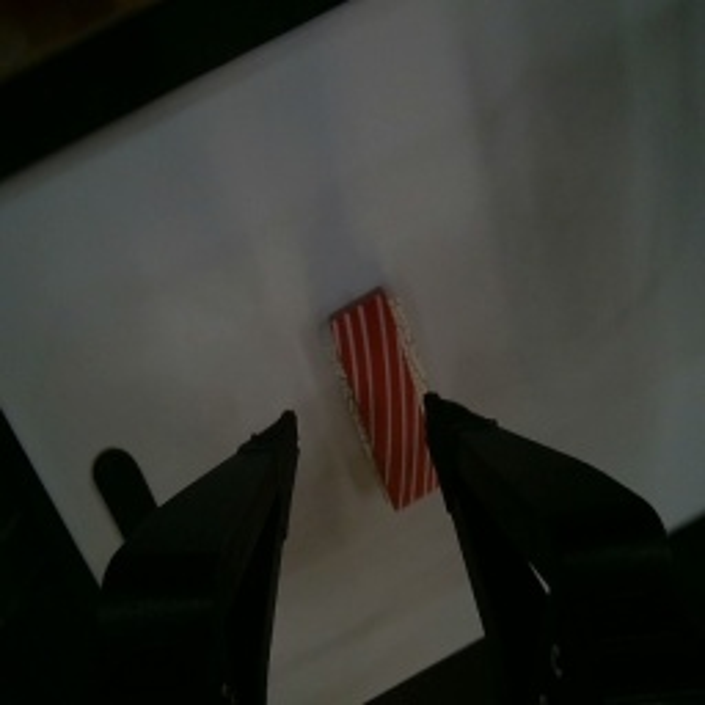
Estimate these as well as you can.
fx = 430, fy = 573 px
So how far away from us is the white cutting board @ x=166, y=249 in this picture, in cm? around 19.8 centimeters
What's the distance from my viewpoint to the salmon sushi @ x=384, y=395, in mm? around 203 millimeters
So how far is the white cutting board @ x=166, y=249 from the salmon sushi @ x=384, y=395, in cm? around 11.3 centimeters
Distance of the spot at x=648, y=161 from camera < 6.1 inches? no
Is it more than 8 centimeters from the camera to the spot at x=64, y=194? yes
